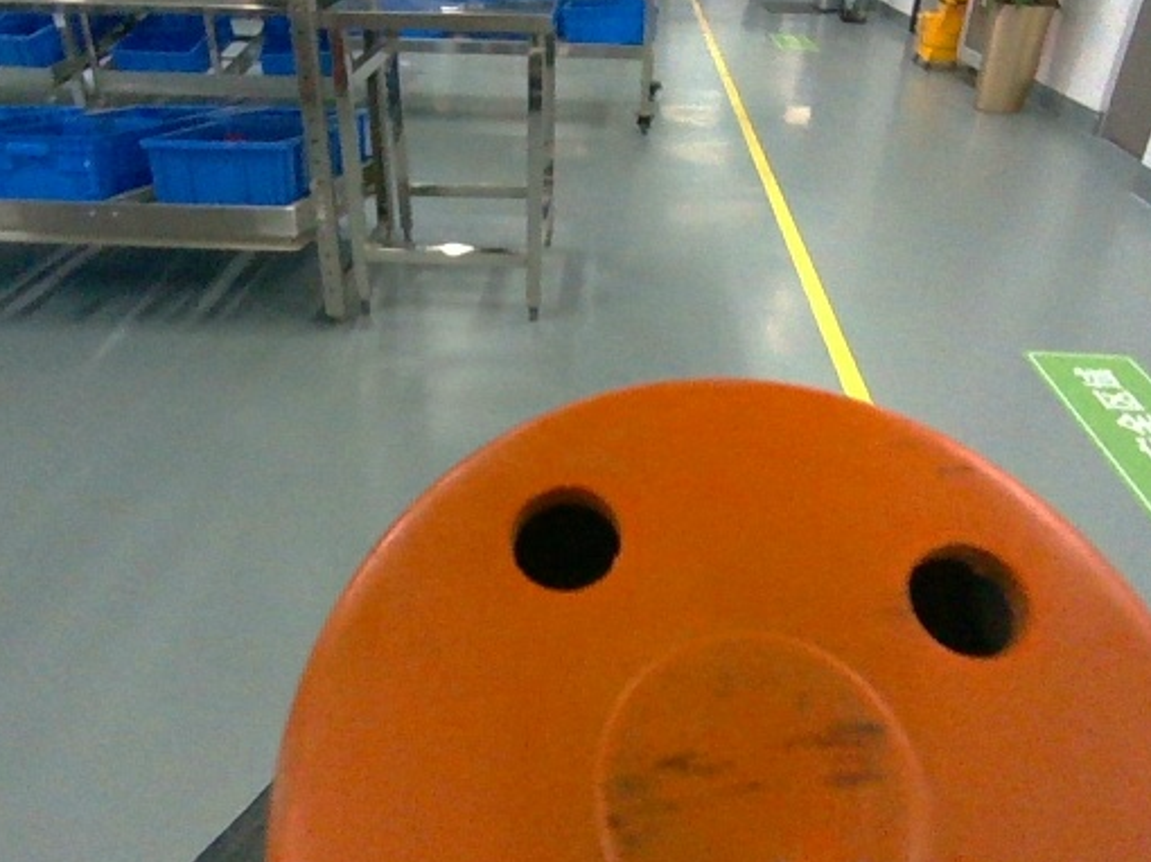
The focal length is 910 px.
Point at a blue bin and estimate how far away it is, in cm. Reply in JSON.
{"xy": [233, 150], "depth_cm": 213.5}
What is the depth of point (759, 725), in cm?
6.8
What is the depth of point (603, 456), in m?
0.08
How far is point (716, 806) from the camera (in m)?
0.07
